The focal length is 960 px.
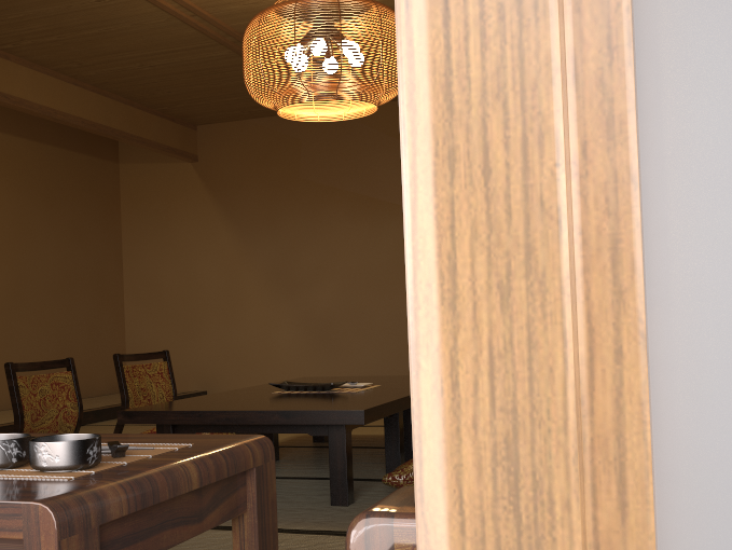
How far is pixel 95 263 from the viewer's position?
841 cm

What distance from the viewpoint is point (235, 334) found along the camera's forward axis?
8.47 metres

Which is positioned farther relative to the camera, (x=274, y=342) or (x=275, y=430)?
(x=274, y=342)

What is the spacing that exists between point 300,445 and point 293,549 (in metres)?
2.40

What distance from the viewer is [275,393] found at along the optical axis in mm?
4260

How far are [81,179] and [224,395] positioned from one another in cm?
466

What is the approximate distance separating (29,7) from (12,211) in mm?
2442

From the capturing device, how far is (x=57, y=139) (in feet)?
26.2

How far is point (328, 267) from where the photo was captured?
8235mm

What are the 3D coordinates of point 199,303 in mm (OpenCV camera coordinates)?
(-1506, 259, 8592)

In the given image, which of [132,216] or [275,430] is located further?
[132,216]

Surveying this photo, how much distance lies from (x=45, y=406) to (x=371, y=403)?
64.8 inches

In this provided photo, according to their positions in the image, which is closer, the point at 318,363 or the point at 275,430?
the point at 275,430

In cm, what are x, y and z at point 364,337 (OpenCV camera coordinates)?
(-1, 53, 811)

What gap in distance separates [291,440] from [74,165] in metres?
3.97

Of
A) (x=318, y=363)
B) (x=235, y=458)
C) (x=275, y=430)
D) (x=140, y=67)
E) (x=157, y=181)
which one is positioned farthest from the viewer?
(x=157, y=181)

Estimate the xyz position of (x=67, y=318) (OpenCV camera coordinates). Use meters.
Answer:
(-2.53, 0.37, 7.96)

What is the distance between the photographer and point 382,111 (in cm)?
813

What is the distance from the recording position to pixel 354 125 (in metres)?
8.21

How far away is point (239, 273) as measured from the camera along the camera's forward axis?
334 inches

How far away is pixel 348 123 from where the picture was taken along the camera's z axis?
8.22m

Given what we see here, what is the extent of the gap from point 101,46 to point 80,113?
2.97ft

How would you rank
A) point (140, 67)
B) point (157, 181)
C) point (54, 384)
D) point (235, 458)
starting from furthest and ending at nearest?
point (157, 181) → point (140, 67) → point (54, 384) → point (235, 458)
